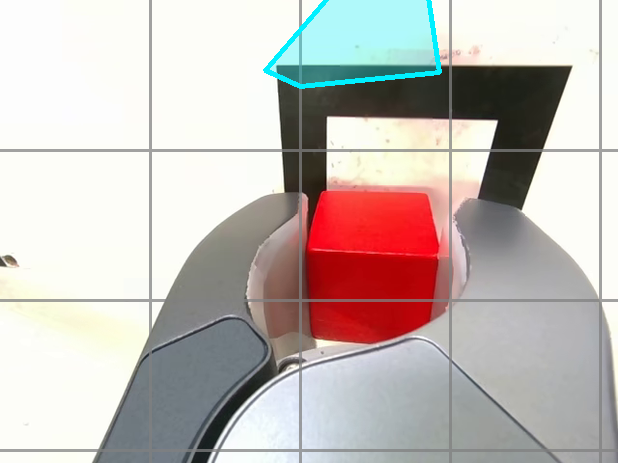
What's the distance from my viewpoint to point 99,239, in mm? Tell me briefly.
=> Point 99,239 is at a depth of 196 millimetres.
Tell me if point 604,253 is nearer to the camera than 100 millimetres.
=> No
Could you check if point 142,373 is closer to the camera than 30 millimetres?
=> No
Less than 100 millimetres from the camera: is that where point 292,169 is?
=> No
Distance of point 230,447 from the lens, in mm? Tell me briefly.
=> The z-distance from the camera to point 230,447 is 52 millimetres.
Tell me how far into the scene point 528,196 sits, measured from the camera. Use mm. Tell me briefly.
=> Measured from the camera, point 528,196 is 149 millimetres away.
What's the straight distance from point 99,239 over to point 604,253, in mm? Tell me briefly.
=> The distance separating point 99,239 and point 604,253 is roughly 238 millimetres.
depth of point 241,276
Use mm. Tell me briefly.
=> Looking through the camera, point 241,276 is about 84 millimetres away.
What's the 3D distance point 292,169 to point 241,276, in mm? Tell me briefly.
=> The segment joining point 292,169 and point 241,276 has a length of 83 millimetres.
